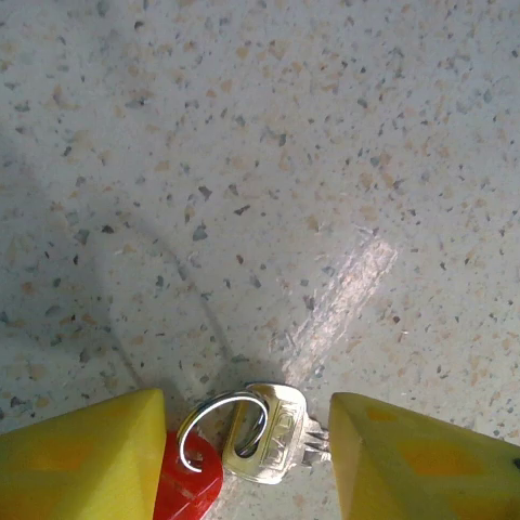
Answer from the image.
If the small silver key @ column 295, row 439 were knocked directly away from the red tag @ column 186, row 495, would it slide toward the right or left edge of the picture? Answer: Right.
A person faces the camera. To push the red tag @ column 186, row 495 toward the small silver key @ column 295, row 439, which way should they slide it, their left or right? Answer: Left.
